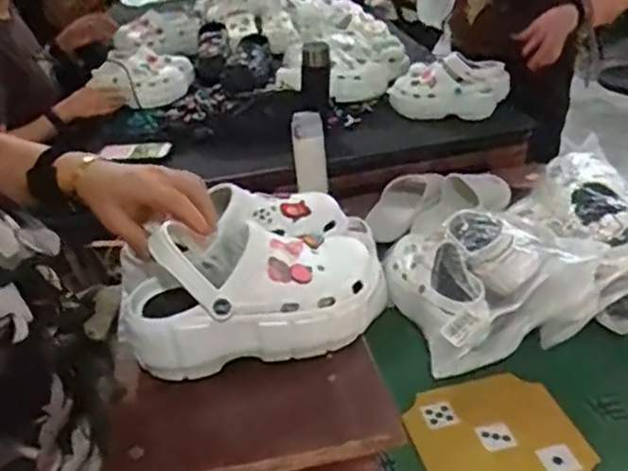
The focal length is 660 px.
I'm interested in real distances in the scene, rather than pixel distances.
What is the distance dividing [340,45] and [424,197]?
49.9 cm

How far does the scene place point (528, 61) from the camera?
1.313 meters

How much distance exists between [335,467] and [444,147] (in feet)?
3.000

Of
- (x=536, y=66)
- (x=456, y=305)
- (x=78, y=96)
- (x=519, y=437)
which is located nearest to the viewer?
(x=519, y=437)

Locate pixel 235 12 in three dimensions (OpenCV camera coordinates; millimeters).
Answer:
(-235, -662, 1947)

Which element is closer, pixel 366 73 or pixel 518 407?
pixel 518 407

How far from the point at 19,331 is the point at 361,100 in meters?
1.135

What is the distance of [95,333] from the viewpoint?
3.809 feet

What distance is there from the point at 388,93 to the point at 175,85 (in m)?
0.544

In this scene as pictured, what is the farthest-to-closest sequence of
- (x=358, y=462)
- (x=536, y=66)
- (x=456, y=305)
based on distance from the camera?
(x=536, y=66)
(x=456, y=305)
(x=358, y=462)

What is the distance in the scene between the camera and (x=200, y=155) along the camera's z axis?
1412mm

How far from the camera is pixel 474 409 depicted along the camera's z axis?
2.914ft

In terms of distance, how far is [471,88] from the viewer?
1432 millimetres

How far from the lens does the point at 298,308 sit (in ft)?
1.970

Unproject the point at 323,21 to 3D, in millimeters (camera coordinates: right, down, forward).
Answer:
(29, -629, 1923)

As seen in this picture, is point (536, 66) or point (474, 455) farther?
point (536, 66)

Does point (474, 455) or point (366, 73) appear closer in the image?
point (474, 455)

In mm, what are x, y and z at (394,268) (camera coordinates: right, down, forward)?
(133, 54, 1079)

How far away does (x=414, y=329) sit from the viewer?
1.053 meters

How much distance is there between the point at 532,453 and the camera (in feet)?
2.719

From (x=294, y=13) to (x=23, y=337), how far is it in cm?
162.2

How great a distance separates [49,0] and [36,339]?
2.041 m

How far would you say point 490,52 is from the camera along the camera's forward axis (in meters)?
1.518
